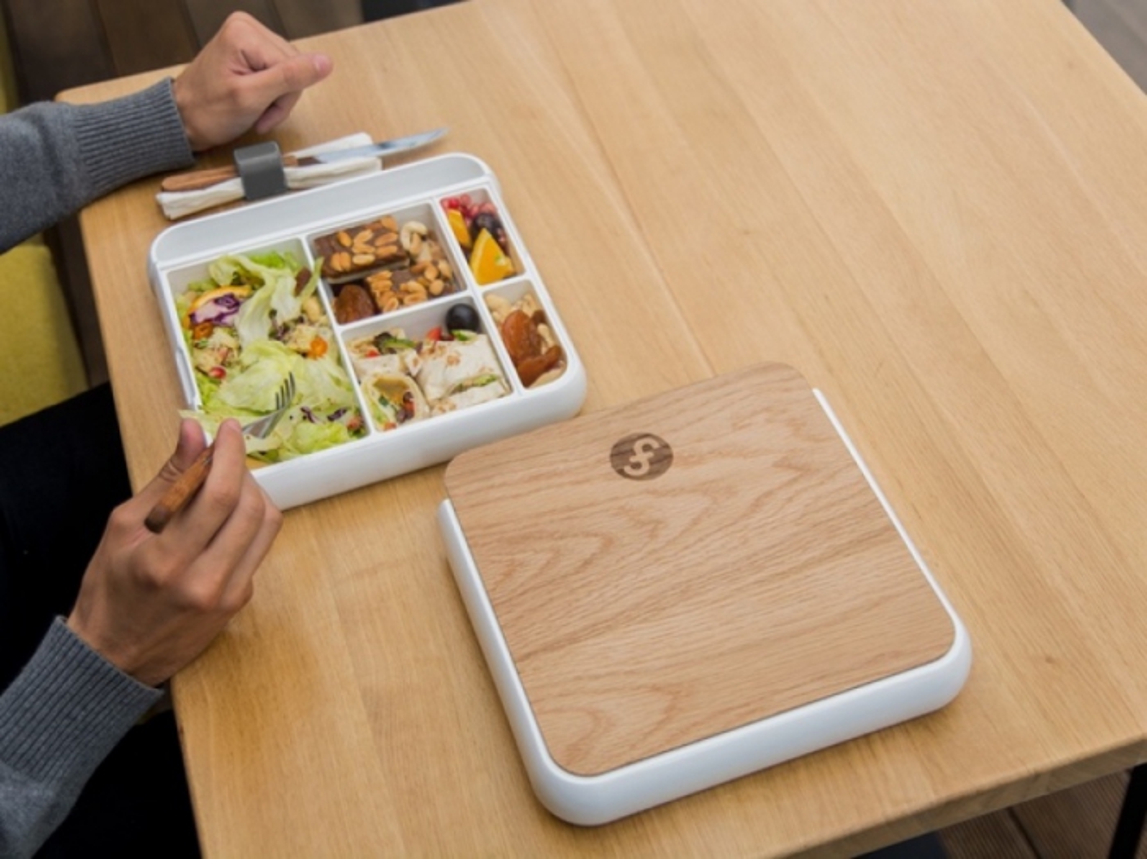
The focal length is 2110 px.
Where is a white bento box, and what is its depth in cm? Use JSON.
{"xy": [389, 325], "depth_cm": 125.3}
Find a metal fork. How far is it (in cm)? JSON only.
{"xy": [207, 456], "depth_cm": 114.4}
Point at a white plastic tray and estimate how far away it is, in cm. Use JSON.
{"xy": [353, 210], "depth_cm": 133.7}
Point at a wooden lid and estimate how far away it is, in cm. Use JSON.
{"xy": [692, 566], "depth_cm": 112.2}
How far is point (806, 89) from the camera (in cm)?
139.8
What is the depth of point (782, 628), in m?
1.10
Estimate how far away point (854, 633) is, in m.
1.09
